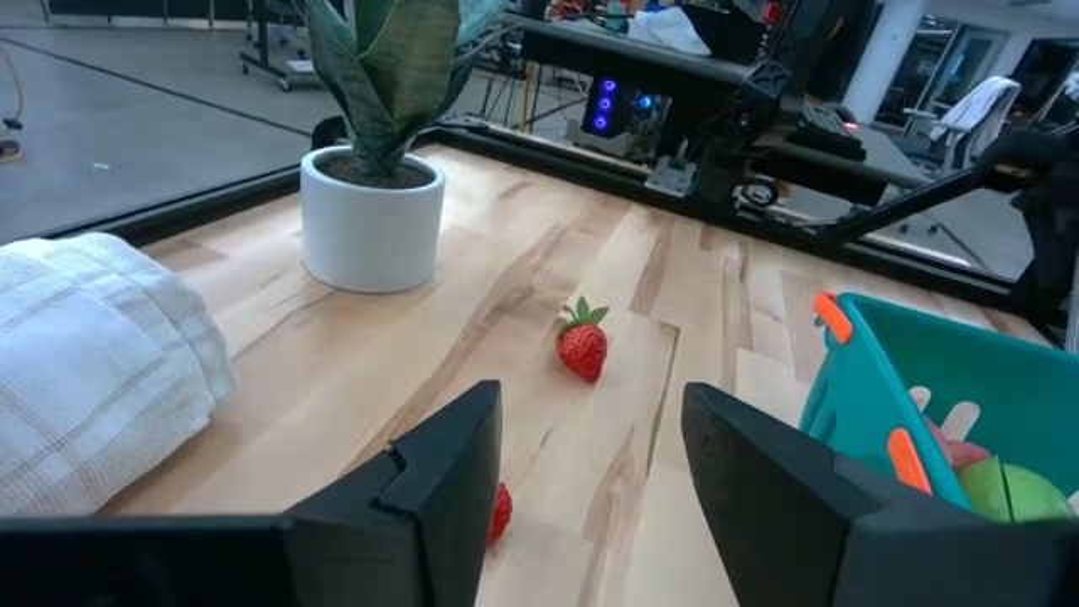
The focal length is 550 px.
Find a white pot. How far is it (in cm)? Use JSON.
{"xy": [373, 216], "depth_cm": 38.5}
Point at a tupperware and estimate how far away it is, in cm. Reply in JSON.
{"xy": [877, 361], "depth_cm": 24.5}
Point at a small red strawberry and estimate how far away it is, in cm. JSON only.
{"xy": [585, 344], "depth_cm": 37.8}
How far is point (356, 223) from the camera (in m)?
0.387
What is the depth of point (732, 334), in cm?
47.8
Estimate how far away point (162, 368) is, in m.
0.243
